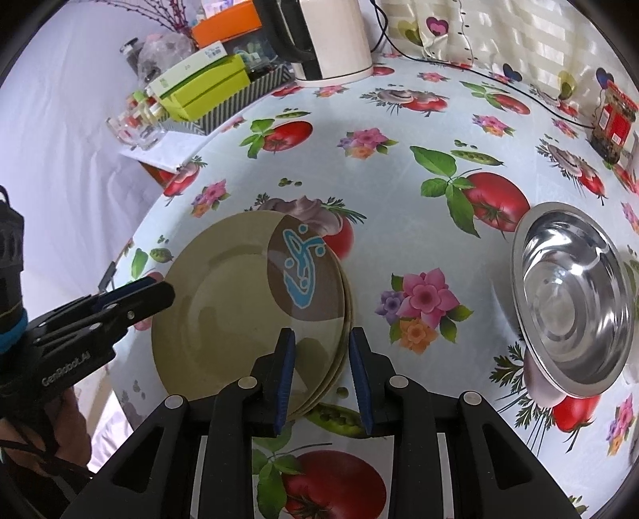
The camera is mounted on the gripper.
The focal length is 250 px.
The distance from the camera to point (471,243) is 152 millimeters.
In this image, point (169,235) is behind point (193,367) by roughly 107 millimeters.
Looking through the camera, point (207,319) is about 153 millimeters away.
From the viewpoint, point (150,412) is farther than point (345,340) by approximately 34 millimeters.
